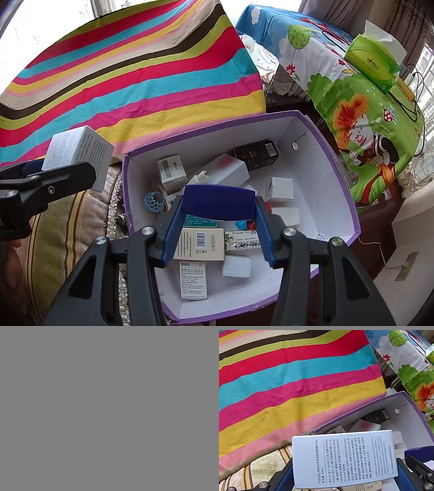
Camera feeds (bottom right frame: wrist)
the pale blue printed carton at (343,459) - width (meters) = 0.041
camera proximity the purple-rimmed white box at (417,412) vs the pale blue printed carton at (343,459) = pale blue printed carton
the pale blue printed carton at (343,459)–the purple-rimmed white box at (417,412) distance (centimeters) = 34.1
